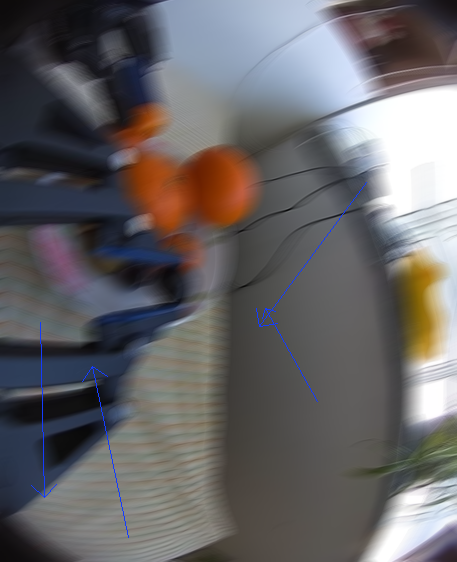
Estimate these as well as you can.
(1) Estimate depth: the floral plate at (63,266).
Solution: I'd estimate 9.9 cm.
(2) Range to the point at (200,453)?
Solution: Somewhere near 15.3 cm.
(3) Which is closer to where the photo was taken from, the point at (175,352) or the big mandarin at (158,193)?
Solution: The big mandarin at (158,193), it seems.
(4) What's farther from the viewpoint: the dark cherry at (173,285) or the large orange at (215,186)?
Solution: The more distant is the large orange.
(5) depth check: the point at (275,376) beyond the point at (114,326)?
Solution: Yes.
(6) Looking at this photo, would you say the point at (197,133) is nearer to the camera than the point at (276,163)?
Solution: Yes.
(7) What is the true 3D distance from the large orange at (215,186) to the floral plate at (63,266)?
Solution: Somewhere around 12.6 cm.
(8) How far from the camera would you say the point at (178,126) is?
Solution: 25.5 cm or so.
